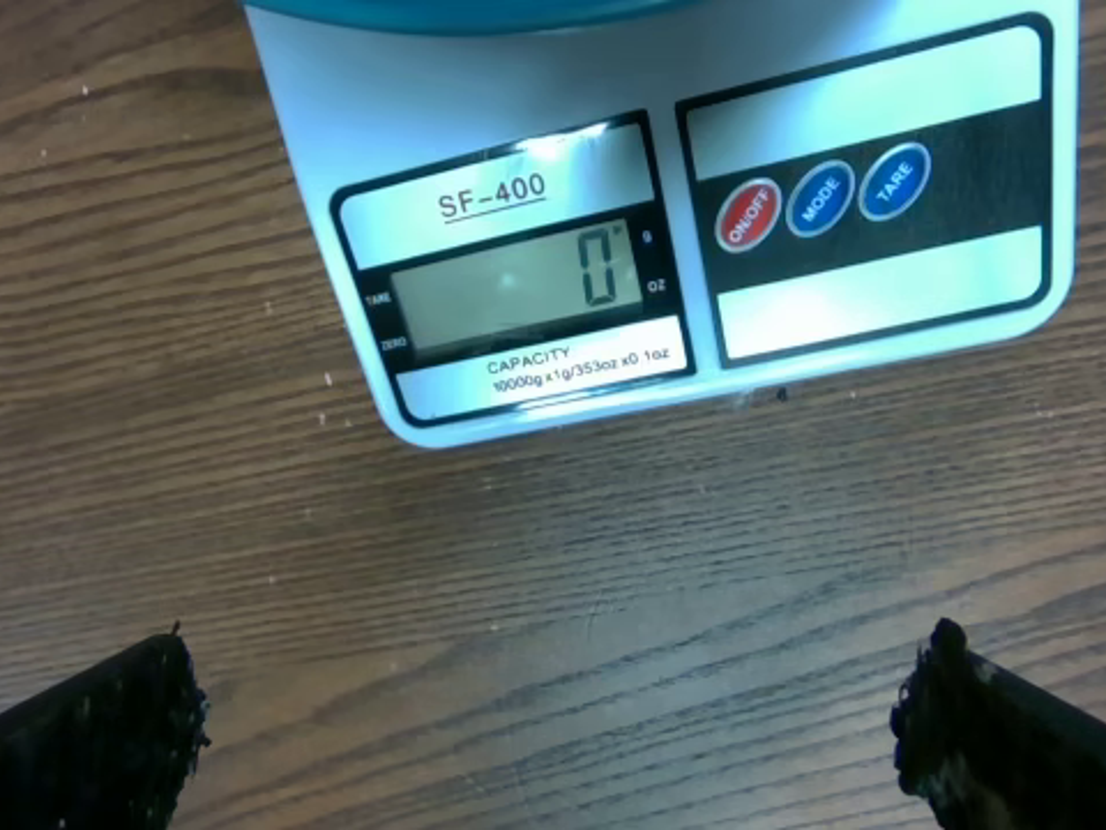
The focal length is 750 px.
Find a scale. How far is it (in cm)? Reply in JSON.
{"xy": [715, 197], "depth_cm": 15.0}
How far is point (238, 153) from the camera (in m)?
0.176
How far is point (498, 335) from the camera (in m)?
0.165
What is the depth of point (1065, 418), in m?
0.173
